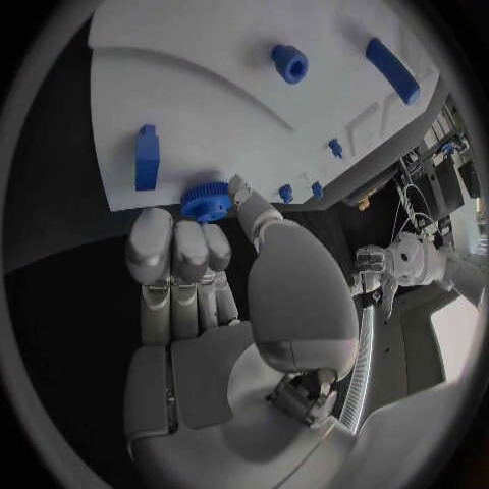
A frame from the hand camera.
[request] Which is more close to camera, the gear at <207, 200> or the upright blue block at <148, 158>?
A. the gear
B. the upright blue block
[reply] B
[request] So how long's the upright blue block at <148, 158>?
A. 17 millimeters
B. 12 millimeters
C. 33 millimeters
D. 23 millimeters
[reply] C
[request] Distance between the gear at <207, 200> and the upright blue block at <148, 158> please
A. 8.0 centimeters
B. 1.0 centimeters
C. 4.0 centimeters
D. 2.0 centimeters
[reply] A
